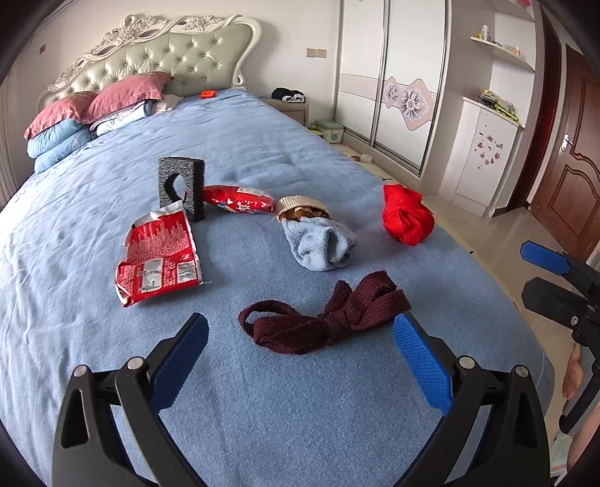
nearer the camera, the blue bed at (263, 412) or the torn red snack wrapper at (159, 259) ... The blue bed.
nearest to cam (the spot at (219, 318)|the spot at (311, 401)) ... The spot at (311, 401).
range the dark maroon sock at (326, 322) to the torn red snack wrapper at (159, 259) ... 6.1 inches.
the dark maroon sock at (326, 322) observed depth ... 5.1 inches.
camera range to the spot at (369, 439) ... 3.6 inches.
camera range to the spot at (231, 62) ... 51.1 inches.
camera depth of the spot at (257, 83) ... 63.2 inches.
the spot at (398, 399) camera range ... 4.3 inches.
